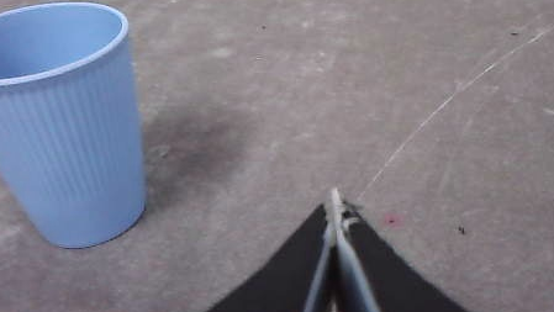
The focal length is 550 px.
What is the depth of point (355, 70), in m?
0.438
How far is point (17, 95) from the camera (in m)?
0.229
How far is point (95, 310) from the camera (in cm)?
25.5
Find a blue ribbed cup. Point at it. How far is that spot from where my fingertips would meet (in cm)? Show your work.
Where the fingertips would meet: at (335, 217), depth ≈ 13.4 cm
Blue ribbed cup: at (38, 75), depth ≈ 22.8 cm
Forward = object depth − fingertip depth = 22.8 − 13.4 = 9.4 cm
Right of the fingertips ≈ -12.1 cm
Down from the fingertips ≈ -4.0 cm
Distance = √(forward² + right² + down²) = √(9.4² + (-12.1)² + (-4.0)²) = 15.8 cm
